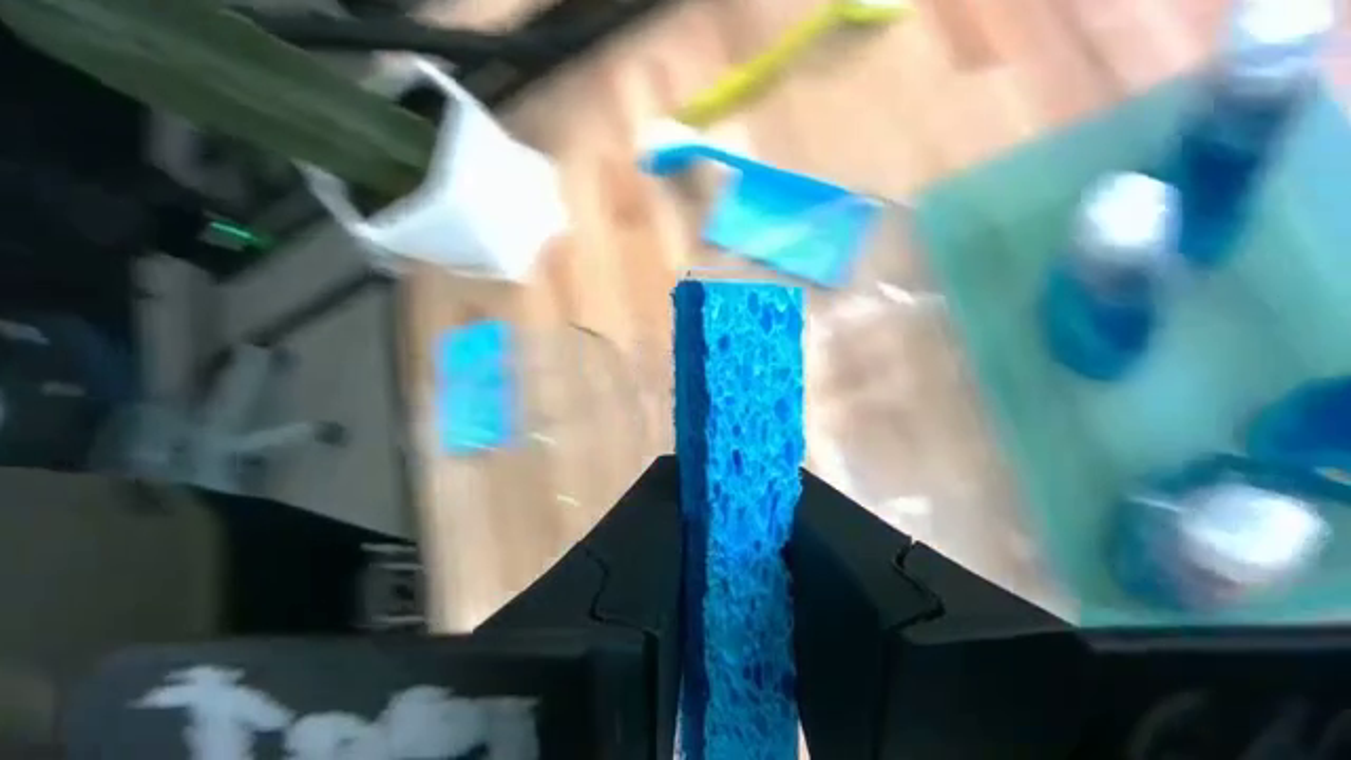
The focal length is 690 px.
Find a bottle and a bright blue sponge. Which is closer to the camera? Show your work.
Bottle: at (1100, 298), depth ≈ 29.4 cm
Bright blue sponge: at (739, 317), depth ≈ 8.2 cm
Depths: 8.2 < 29.4
Answer: bright blue sponge
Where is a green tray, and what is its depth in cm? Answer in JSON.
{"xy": [1250, 338], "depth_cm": 35.9}
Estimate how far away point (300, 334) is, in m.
2.131
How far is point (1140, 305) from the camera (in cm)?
28.5
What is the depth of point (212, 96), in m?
0.388
